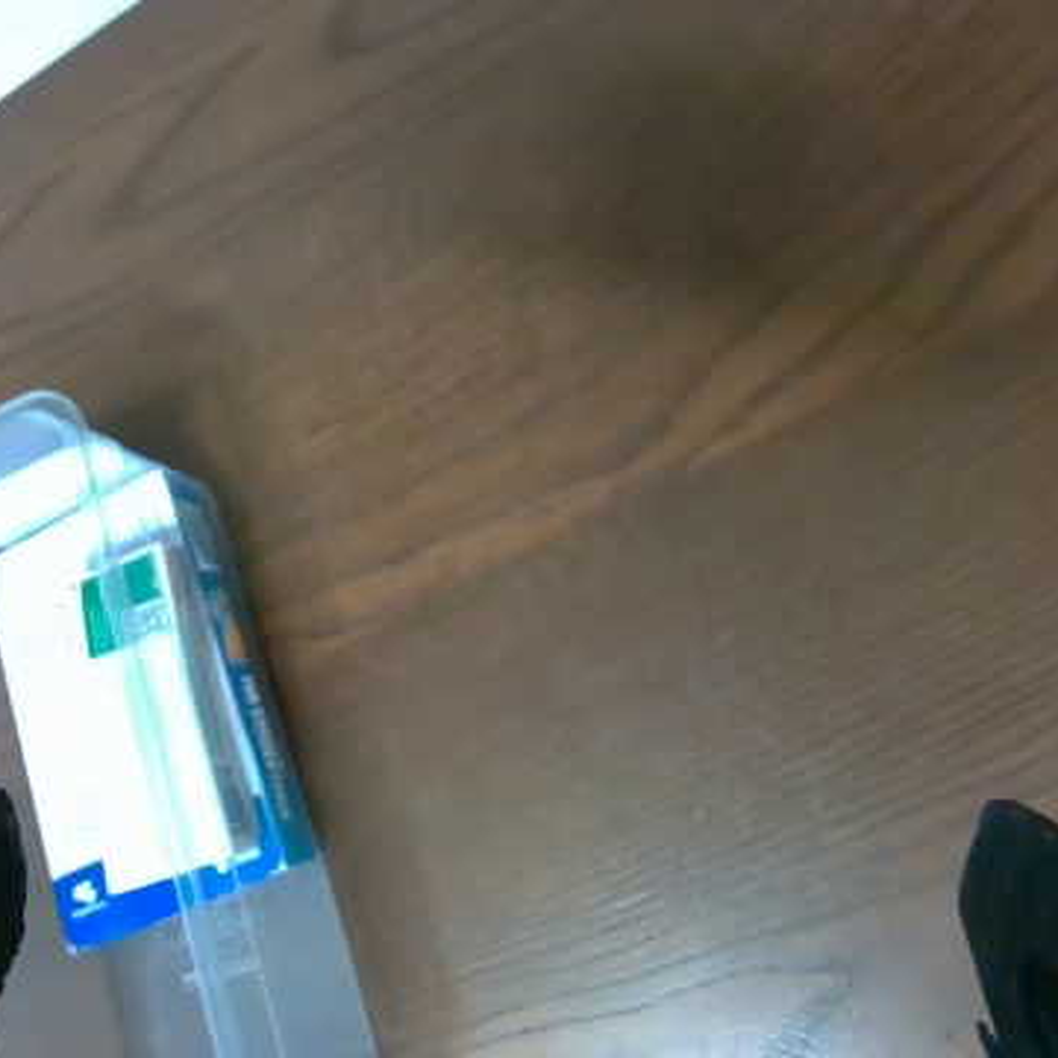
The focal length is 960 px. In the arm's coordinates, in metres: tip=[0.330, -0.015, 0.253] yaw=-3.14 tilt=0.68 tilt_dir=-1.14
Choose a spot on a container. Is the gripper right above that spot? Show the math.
Container: at (221, 983)
Going straight down, the gripper lands at: (728, 750)
Error right in the picture ≈ -0.203 m
Error up in the picture ≈ -0.097 m
Picture right, in the arm's axes = (cos(yaw), sin(yaw)) = (cos(-3.14), sin(-3.14)) = (-1.000, -0.002)
Picture up, in the arm's axes = (-sin(yaw), cos(yaw)) = (0.002, -1.000)
Move = error right * picture right + error up * picture up = -0.203 * (-1.000, -0.002) + (-0.097) * (0.002, -1.000) = (0.203, 0.097) m
Goal = tip + move = (0.330, -0.015) + (0.203, 0.097) = (0.533, 0.082) m
Length of the move = sqrt(0.203^2 + 0.097^2) = 0.225 m
Lined up (within 0.02 m)? 0.225 >= 0.02, so no
